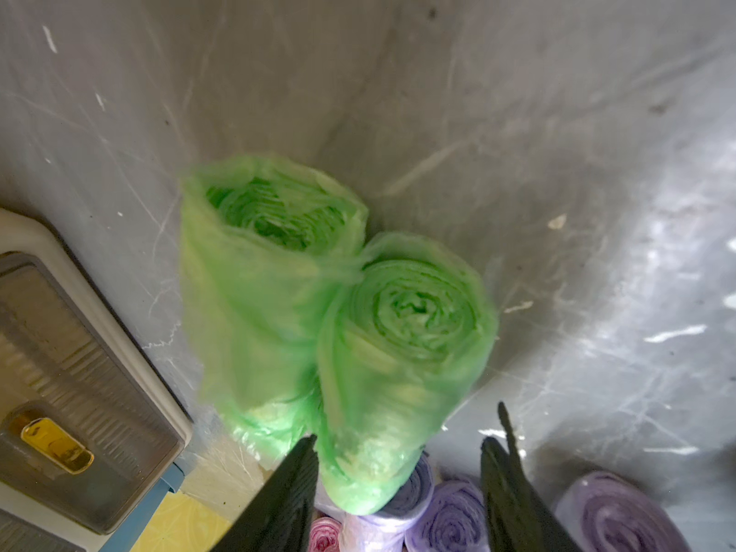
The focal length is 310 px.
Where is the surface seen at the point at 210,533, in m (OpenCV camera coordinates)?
(-0.295, 0.455, 0.608)

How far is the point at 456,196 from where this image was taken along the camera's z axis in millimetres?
72

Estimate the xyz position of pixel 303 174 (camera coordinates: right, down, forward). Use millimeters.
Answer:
(-16, -24, 80)

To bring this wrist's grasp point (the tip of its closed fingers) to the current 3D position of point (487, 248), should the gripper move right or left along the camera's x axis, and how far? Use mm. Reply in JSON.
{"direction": "right", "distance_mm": 22}

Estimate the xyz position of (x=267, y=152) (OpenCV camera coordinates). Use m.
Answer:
(-0.027, -0.032, 0.088)

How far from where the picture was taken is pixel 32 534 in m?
0.187

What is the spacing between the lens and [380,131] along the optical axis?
7.1 centimetres

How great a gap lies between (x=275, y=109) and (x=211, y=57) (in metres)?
0.019

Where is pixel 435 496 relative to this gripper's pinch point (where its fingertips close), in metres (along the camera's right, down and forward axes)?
(0.023, 0.041, 0.041)

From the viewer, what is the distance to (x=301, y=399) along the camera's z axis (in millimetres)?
93

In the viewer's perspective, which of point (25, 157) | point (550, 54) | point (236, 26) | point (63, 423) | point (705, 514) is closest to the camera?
point (550, 54)

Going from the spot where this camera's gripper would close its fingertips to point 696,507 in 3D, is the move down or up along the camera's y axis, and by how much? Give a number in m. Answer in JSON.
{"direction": "down", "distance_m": 0.019}

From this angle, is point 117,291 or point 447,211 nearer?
point 447,211

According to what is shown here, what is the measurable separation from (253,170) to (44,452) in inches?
8.40

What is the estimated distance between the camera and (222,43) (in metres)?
0.076

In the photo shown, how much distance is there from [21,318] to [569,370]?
0.791 ft

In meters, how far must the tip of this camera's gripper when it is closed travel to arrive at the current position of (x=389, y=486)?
0.009

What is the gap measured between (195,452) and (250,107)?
41.3cm

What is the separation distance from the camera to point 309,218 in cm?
7.9

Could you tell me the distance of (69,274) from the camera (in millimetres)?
180

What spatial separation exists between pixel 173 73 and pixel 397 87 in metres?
0.064

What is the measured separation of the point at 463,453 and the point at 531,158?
0.118 m

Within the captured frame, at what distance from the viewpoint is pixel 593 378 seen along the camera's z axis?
83mm

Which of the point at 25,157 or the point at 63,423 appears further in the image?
the point at 63,423

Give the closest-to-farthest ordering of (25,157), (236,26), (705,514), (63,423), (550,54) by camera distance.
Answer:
(550,54)
(236,26)
(705,514)
(25,157)
(63,423)

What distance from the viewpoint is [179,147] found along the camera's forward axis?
10.2cm

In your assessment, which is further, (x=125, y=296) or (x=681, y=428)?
(x=125, y=296)
